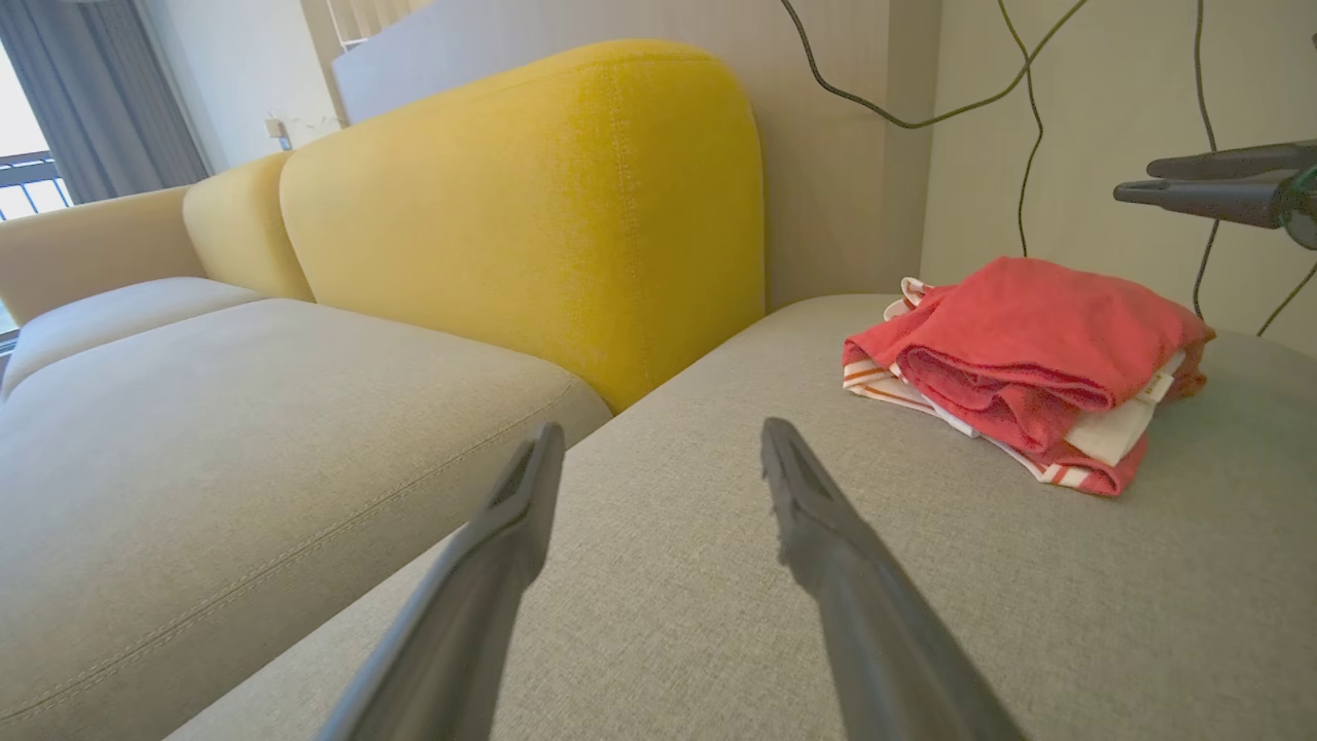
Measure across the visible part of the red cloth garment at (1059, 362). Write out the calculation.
Physical size ~ 20.2 cm
Opposite edges: (887, 321), (1190, 394)
Apparent size = sqrt((1190 - 887)**2 + (394 - 321)**2) = 312 px
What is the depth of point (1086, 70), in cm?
60.4
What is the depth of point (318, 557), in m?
0.385
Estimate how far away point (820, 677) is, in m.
0.184
